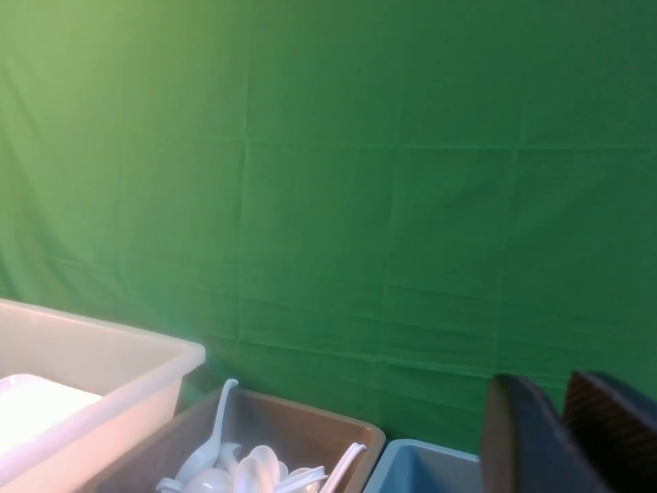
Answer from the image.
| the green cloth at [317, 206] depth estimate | 28.3 inches. |
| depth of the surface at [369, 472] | 26.1 inches. |
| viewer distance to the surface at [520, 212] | 25.4 inches. |
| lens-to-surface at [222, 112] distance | 29.6 inches. |
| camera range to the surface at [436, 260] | 26.7 inches. |
